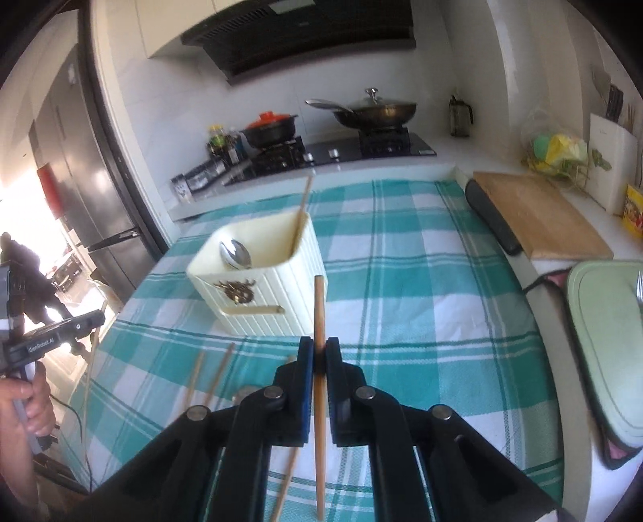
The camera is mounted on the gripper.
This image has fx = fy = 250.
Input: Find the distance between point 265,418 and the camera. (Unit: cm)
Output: 6.3
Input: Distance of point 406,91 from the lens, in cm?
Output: 84.5
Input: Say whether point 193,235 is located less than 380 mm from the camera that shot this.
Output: no
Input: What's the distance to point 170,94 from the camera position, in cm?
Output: 74.1
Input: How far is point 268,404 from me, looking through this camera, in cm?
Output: 6.8
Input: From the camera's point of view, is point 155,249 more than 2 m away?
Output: no
